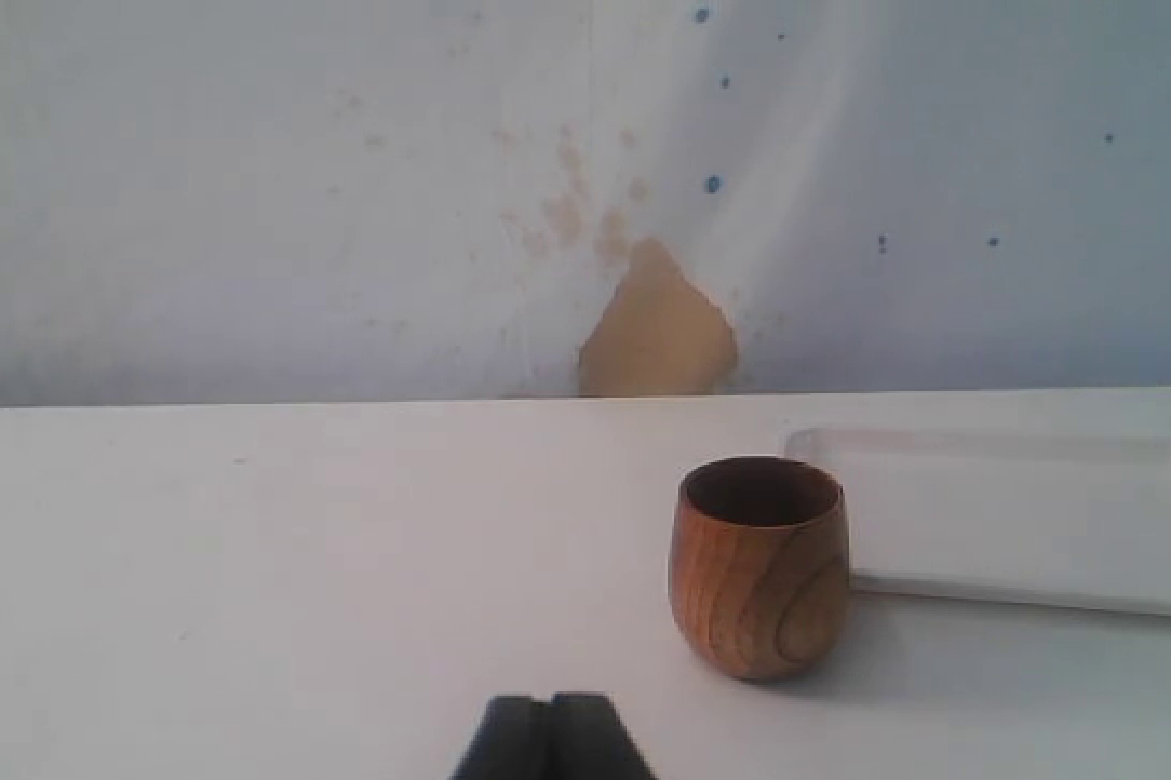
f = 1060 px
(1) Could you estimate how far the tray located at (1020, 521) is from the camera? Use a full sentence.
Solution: The image puts the tray located at (1020, 521) at a depth of 53.2 cm.
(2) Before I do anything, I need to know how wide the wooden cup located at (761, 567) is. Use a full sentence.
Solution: For the wooden cup located at (761, 567), the width is 6.9 cm.
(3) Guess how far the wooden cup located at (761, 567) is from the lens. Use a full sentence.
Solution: The wooden cup located at (761, 567) appears at a camera distance of 39.7 cm.
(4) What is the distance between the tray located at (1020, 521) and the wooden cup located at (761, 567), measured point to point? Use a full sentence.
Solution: The vector from the tray located at (1020, 521) to the wooden cup located at (761, 567) has a length of 20.7 cm.
